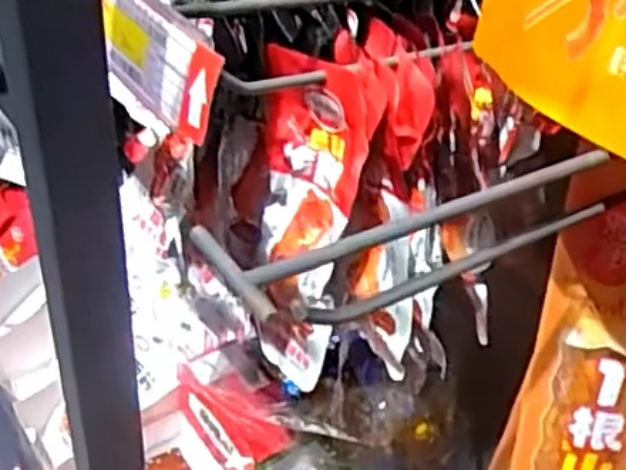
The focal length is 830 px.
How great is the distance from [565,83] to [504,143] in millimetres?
242

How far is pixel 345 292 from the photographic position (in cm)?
50.8

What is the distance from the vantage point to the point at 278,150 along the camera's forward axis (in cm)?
48.0

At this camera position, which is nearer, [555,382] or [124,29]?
[124,29]

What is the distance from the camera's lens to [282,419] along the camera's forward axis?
2.227 feet

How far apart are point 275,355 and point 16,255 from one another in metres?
0.655

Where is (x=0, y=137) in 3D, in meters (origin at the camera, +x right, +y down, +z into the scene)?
(-0.466, -0.145, 1.247)

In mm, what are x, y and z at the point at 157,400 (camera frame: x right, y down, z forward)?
(-168, 179, 899)

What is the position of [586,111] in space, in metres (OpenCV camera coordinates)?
(0.107, -0.048, 0.324)

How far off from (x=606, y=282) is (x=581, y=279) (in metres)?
0.013

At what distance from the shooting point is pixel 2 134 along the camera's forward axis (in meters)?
1.247

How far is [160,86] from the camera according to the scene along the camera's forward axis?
35.1 centimetres

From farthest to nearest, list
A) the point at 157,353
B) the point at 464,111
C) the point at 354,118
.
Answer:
the point at 157,353 > the point at 464,111 > the point at 354,118

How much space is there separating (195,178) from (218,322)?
1.432 feet

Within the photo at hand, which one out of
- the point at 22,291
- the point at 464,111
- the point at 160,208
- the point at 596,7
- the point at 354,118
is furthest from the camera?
the point at 22,291

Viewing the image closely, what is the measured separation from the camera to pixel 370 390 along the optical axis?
703 mm

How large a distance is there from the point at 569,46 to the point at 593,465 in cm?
26.2

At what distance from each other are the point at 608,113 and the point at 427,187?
0.175 m

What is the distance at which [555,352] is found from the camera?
1.516 ft

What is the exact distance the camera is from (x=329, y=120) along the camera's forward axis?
45.2 cm

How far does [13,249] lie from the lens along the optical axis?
1078mm

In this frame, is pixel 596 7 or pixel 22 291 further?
pixel 22 291

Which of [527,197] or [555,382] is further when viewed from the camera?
[527,197]
